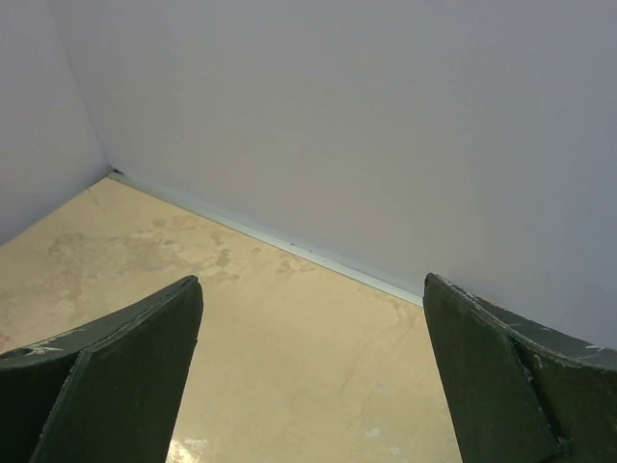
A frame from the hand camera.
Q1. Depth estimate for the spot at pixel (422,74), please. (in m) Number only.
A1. 0.501

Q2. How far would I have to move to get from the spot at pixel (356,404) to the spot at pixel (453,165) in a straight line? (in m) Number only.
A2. 0.389

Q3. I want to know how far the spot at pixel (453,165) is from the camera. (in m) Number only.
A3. 0.559

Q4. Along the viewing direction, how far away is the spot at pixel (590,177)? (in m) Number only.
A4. 0.488

